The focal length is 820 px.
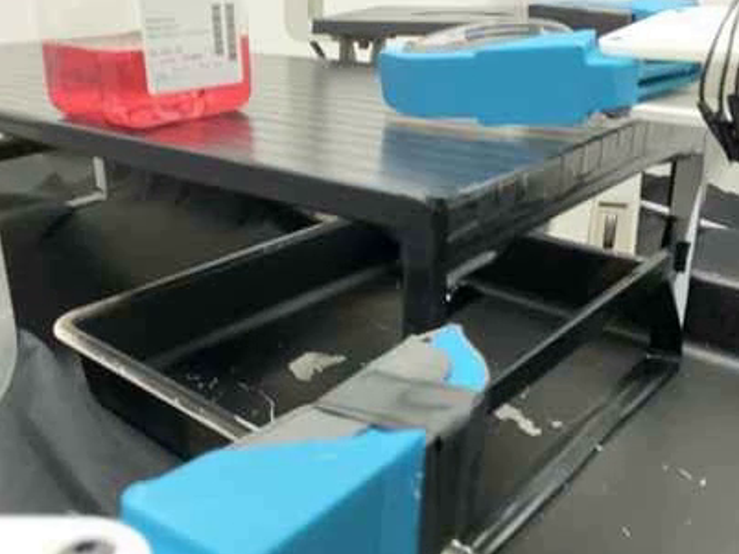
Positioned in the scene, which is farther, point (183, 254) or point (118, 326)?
point (183, 254)

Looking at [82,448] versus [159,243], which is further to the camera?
[159,243]

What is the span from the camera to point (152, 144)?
0.319 metres

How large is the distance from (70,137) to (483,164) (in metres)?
0.190

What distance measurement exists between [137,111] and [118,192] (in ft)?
1.546

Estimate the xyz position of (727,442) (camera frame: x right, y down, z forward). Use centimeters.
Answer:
(16.3, 7.6, 38.9)

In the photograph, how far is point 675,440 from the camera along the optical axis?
390 mm

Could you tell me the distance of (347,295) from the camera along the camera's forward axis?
1.798 ft

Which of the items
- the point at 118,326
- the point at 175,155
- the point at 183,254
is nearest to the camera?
the point at 175,155

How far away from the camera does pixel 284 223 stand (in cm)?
68.7

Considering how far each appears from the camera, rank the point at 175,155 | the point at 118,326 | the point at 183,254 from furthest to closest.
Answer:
1. the point at 183,254
2. the point at 118,326
3. the point at 175,155

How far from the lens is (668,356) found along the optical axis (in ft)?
1.501

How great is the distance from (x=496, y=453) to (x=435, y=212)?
18.3 cm

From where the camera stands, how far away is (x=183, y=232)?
0.676 metres

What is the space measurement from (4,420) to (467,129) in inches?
10.25

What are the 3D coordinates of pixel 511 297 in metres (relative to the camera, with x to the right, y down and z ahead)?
(0.093, 0.013, 0.544)

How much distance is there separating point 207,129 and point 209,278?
15.3 cm

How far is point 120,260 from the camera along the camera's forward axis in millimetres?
618

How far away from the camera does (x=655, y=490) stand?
35.7 cm

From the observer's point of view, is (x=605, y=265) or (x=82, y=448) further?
(x=605, y=265)

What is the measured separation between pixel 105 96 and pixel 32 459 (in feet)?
0.551

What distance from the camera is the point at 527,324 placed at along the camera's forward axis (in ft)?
1.661

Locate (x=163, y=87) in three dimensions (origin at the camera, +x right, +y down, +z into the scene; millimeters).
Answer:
(-86, -79, 338)
